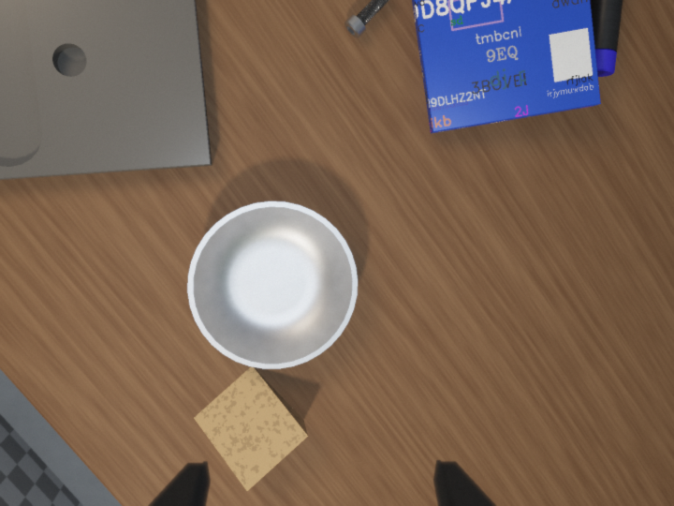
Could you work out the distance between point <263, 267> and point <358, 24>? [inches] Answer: 6.1 in
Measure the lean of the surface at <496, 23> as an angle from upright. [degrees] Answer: 78 deg
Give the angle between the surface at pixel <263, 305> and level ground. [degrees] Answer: 0 deg
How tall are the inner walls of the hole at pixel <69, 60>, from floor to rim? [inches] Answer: 0.4 in
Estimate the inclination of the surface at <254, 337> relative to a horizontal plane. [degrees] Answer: 40 deg
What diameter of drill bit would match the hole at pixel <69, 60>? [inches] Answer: 0.7 in
